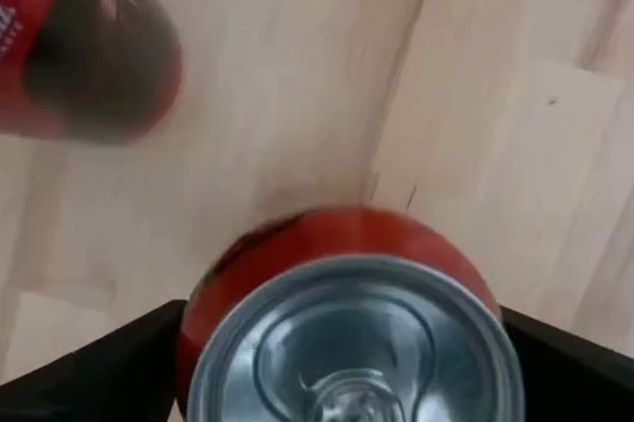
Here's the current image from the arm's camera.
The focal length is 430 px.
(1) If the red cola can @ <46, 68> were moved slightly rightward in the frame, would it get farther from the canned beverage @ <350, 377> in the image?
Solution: no
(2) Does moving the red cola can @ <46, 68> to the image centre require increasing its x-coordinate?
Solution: yes
